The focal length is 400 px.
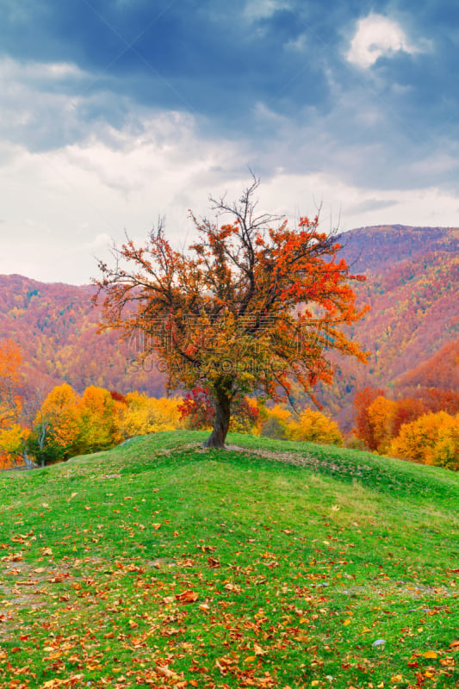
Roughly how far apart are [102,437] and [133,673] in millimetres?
56834

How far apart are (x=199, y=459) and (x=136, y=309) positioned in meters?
8.80

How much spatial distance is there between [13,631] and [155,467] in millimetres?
12965

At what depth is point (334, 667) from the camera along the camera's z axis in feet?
19.9

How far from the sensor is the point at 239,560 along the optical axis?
10406 mm

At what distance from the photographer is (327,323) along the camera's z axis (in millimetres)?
20125

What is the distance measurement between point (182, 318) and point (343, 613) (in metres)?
15.1

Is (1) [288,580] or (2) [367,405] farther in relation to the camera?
(2) [367,405]

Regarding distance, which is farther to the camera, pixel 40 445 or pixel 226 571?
pixel 40 445

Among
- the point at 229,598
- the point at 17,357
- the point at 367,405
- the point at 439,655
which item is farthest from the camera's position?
the point at 367,405

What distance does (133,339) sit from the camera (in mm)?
21922

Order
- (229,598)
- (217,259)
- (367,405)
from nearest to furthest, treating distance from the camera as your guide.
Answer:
(229,598)
(217,259)
(367,405)

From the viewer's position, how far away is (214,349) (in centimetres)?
1934

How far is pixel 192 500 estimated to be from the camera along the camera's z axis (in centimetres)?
1412

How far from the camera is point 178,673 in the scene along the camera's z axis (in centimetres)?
583

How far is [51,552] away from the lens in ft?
33.4

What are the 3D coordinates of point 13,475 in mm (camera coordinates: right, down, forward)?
(-11355, 6899, 21094)

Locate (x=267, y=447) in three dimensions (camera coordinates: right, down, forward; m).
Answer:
(2.53, 6.87, 26.81)

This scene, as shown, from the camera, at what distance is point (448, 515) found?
1745 cm

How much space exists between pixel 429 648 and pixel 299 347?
15443mm

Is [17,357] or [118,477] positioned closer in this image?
[118,477]

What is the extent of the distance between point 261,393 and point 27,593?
1576 cm

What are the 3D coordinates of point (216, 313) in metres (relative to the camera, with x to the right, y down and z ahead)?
(-0.69, -1.64, 21.58)
